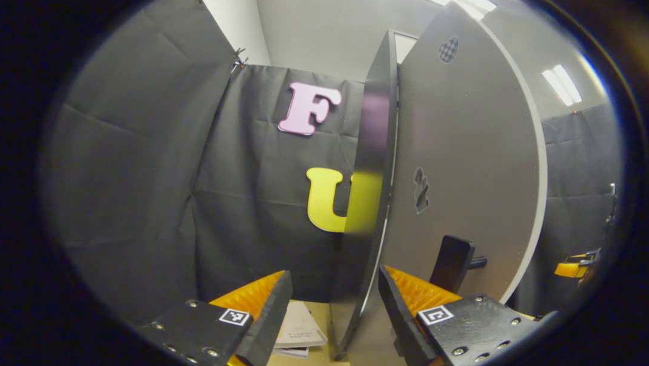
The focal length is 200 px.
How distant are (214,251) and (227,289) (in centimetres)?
22.8

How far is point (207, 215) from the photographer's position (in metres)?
0.73

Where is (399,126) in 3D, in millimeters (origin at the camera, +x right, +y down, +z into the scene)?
(147, -125, 342)

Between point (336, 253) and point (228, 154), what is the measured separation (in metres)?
0.74

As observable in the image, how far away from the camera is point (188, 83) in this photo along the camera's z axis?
56.5 cm

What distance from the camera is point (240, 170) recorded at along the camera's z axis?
817 mm

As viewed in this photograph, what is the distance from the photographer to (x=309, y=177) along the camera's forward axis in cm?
90.3

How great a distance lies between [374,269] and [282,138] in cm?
77.2

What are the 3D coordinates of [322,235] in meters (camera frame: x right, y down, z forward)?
(-0.011, 0.282, 0.884)

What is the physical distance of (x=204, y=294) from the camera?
65.2cm

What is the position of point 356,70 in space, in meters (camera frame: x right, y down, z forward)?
(0.401, -1.644, 2.068)

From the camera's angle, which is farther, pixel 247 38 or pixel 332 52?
pixel 332 52

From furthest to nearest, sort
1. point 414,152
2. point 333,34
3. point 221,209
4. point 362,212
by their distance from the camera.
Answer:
point 333,34
point 221,209
point 362,212
point 414,152

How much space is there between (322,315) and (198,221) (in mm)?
720

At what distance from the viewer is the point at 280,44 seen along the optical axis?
1.71 meters

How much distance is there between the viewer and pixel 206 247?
71.1 centimetres

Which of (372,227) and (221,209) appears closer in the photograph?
(372,227)

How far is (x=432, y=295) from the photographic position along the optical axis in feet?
0.26

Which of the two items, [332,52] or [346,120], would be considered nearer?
[346,120]

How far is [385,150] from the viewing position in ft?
1.10

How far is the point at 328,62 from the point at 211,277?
2.65 metres

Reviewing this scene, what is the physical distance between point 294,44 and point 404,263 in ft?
8.31

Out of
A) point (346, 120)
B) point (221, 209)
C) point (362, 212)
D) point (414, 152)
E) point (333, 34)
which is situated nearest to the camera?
point (414, 152)
